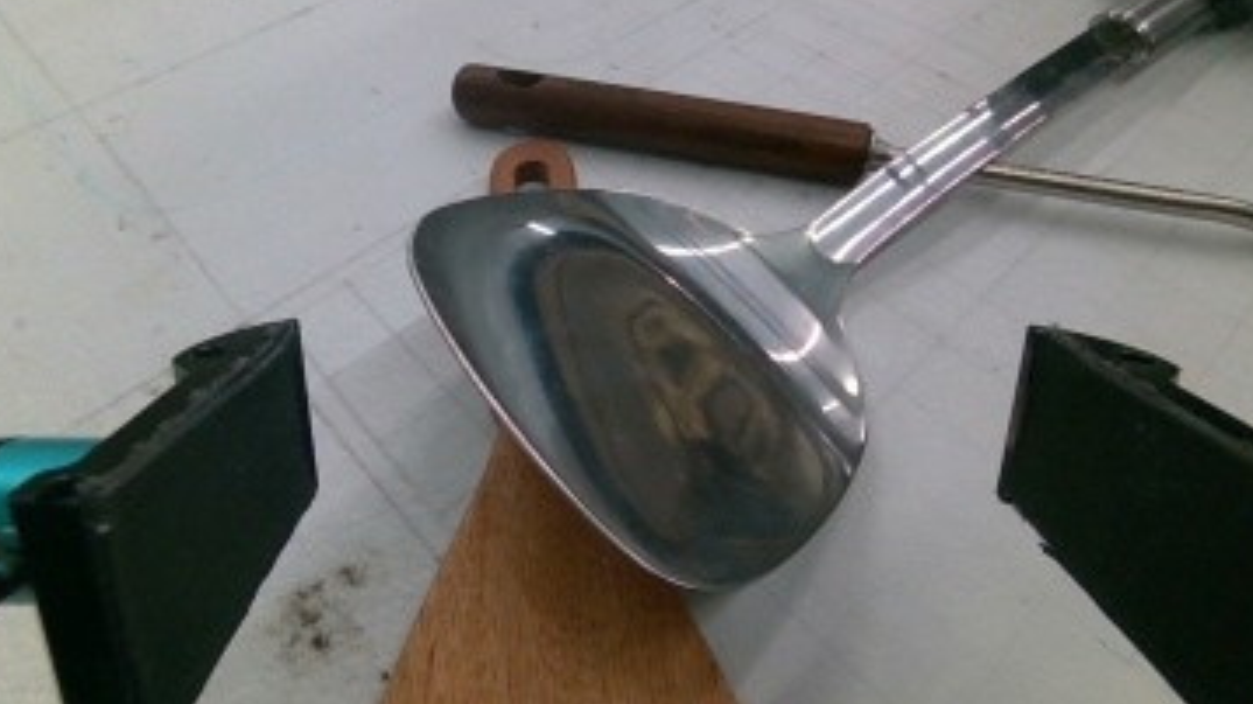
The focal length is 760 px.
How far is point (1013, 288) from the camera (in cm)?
19.5
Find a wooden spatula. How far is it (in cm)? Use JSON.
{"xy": [558, 646], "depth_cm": 13.7}
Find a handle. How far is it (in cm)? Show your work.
Location: (719, 131)
Opposite edges: (452, 89), (867, 156)
Size in pixels = sqrt((867 - 452)^2 + (156 - 89)^2) = 420 px
True size ≈ 12.4 cm
Depth = focal length * true size / size in pixels = 760 * 12.4 / 420 = 22.4 cm
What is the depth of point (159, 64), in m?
0.270
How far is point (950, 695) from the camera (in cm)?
13.6
